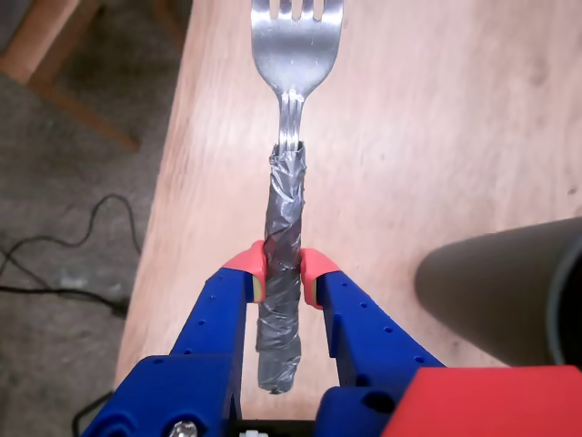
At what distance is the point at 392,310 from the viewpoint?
1.202ft

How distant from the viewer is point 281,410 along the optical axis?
362mm

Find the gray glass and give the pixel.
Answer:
(509, 286)

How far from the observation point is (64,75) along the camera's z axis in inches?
52.45

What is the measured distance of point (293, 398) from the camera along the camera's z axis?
36.1cm

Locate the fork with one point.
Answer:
[288, 117]

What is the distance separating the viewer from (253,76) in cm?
40.0

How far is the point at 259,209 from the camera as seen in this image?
382 mm

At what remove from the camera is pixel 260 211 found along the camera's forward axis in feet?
1.254
